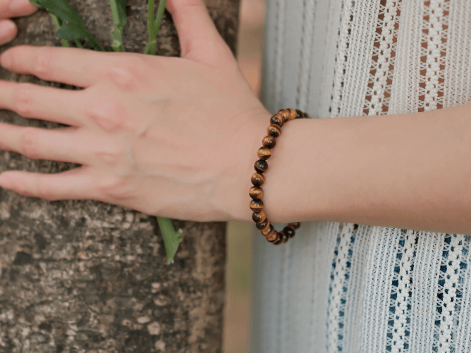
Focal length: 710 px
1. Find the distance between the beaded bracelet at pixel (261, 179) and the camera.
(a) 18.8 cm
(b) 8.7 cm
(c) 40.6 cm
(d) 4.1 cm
(c) 40.6 cm
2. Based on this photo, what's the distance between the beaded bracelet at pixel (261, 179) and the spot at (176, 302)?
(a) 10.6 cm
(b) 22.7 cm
(a) 10.6 cm
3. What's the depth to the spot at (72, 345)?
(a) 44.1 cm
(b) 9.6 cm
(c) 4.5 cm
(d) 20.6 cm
(a) 44.1 cm
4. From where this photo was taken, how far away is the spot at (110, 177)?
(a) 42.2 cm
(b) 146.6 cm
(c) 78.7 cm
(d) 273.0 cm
(a) 42.2 cm
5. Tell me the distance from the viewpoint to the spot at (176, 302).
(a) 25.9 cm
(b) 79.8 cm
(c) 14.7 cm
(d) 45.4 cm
(d) 45.4 cm
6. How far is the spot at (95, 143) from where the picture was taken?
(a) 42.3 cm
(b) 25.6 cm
(a) 42.3 cm
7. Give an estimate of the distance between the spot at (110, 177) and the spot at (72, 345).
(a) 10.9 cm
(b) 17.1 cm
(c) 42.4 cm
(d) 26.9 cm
(a) 10.9 cm
